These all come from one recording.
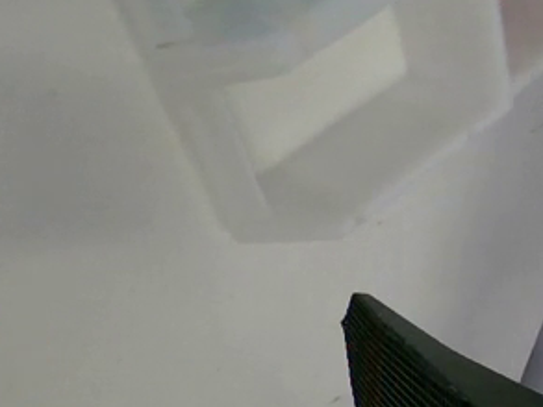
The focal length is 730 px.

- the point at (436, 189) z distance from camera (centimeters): 58.0
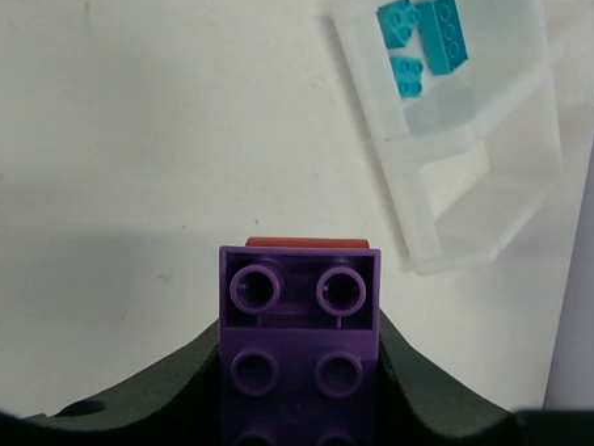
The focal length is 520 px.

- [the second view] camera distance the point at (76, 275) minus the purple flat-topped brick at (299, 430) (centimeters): 19.9
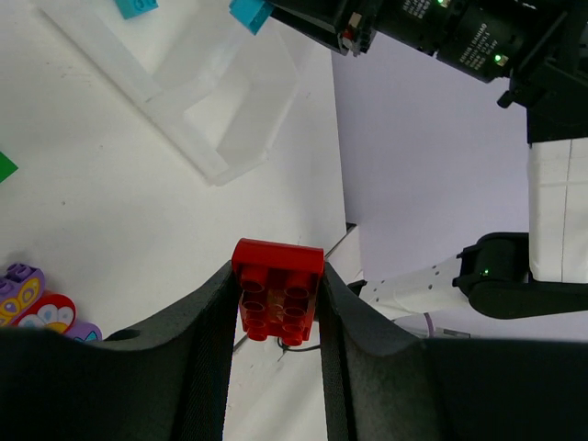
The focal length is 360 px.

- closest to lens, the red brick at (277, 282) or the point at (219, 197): red brick at (277, 282)
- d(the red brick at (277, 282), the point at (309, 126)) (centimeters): 59.9
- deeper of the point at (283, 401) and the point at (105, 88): point at (283, 401)
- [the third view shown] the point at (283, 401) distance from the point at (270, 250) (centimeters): 66.1
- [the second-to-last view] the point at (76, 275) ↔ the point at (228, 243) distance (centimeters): 10.1
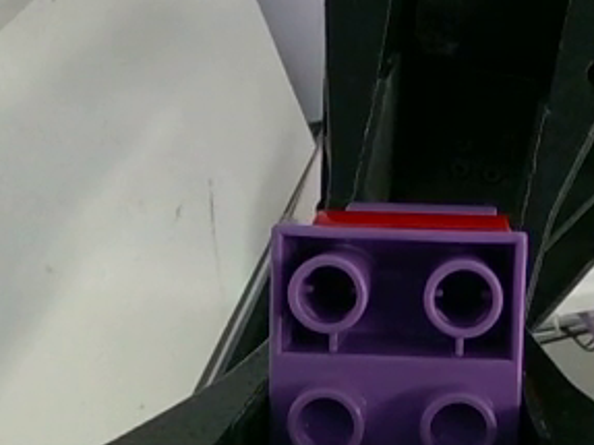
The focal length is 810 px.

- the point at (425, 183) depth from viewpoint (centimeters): 23.6
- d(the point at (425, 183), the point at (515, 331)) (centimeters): 14.4
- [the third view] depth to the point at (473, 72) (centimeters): 27.6
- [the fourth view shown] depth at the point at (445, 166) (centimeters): 23.2
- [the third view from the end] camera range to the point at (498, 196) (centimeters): 50.7
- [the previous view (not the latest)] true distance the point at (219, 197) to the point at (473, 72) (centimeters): 33.2
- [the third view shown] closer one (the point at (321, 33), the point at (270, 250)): point at (270, 250)
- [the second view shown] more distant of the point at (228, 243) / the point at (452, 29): point at (452, 29)
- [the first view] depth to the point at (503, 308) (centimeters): 70.5
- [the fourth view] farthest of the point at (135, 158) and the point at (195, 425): point at (135, 158)
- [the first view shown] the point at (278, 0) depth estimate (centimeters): 36.8
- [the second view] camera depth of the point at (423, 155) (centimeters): 39.8
